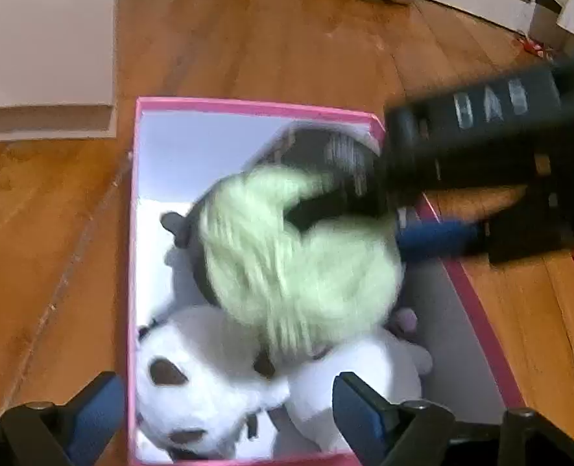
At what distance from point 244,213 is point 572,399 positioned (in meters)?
0.377

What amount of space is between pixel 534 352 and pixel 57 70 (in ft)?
1.693

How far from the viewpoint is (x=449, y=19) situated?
119.1 centimetres

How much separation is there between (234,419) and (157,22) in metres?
0.714

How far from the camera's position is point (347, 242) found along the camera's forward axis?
174 millimetres

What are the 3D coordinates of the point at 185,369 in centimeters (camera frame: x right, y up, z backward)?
(-5.0, -6.7, -23.0)

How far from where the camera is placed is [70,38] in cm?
37.9

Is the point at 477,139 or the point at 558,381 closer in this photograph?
the point at 477,139

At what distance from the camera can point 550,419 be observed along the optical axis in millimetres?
351

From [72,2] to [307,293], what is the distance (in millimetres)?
347

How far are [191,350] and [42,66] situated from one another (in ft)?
1.051

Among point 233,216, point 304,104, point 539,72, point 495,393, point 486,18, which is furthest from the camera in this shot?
point 486,18

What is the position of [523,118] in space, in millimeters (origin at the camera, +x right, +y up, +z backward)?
(57, 28, -105)

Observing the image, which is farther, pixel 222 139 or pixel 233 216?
pixel 222 139

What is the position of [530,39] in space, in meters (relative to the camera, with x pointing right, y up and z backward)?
(0.745, 0.585, -1.243)

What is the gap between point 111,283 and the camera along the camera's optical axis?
1.172ft

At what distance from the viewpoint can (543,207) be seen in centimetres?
16.1

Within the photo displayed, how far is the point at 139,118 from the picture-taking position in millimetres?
353

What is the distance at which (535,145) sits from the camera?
0.112 meters

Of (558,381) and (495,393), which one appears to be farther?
(558,381)

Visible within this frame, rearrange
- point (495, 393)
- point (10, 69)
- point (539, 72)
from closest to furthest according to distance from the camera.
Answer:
point (539, 72), point (495, 393), point (10, 69)

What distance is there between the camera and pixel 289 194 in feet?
0.578

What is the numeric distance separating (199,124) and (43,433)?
0.329 metres
